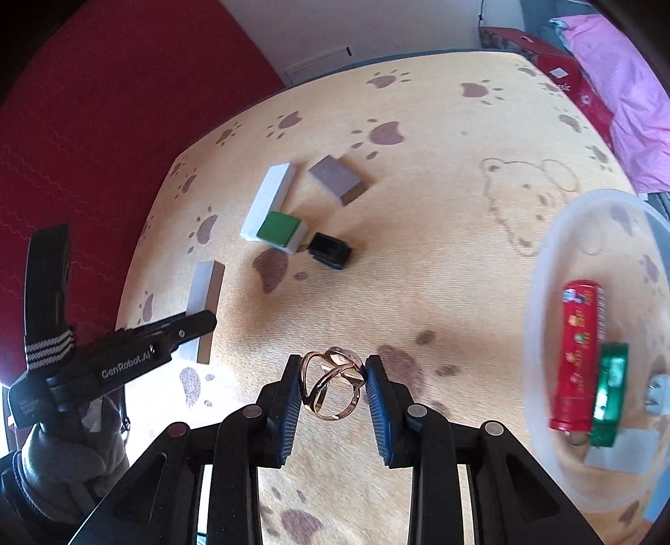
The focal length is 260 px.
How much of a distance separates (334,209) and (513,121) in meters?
0.220

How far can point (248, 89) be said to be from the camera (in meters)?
0.858

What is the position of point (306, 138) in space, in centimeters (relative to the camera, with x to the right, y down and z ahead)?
(-3.7, -19.4, 27.7)

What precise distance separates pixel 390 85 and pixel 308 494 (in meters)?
0.457

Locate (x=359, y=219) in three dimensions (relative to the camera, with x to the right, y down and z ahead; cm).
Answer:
(1.9, -6.4, 21.0)

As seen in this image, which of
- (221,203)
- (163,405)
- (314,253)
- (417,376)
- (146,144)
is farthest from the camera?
(146,144)

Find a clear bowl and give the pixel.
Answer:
(540, 268)

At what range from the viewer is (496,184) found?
0.170m

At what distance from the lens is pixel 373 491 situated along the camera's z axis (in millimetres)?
140

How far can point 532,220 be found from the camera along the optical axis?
150mm

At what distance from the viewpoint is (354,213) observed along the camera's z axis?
213 mm

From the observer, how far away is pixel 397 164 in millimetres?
212

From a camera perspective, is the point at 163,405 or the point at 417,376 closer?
the point at 417,376

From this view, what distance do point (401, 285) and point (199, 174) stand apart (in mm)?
406

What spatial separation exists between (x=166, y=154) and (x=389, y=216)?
0.634m

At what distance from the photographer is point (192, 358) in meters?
0.187

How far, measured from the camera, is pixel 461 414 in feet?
0.449

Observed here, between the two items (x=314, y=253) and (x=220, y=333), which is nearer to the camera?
(x=314, y=253)
